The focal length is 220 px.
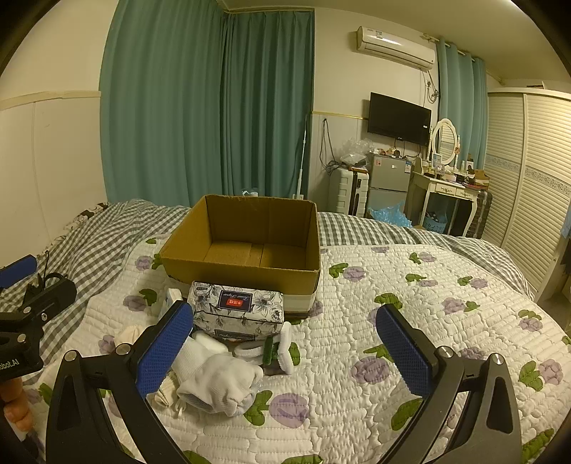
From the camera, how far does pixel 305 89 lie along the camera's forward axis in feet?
5.998

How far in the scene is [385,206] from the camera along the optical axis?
1.821 meters

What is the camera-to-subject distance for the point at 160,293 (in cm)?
33.6

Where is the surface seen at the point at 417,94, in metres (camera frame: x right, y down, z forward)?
(1.405, -1.546, 1.643)

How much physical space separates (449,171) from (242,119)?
7.319 ft

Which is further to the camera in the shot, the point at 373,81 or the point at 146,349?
the point at 373,81

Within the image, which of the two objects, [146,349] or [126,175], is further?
[126,175]

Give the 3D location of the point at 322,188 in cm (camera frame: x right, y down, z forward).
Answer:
(38.1, -52.0, 220.3)

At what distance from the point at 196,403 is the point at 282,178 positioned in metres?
2.221

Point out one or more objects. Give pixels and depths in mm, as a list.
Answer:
- floral tissue pack [237, 309]: 236 mm
- white sock [214, 378]: 174 mm

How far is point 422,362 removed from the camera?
0.057m

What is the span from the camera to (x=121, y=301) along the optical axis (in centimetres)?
29.4

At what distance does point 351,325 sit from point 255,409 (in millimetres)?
186

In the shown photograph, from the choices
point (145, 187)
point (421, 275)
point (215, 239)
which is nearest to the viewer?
point (421, 275)

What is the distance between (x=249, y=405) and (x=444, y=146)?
2.693 meters

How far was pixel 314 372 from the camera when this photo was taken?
237 mm

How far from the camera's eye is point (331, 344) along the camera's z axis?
0.281 m

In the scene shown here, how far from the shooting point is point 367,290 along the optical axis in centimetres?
35.1
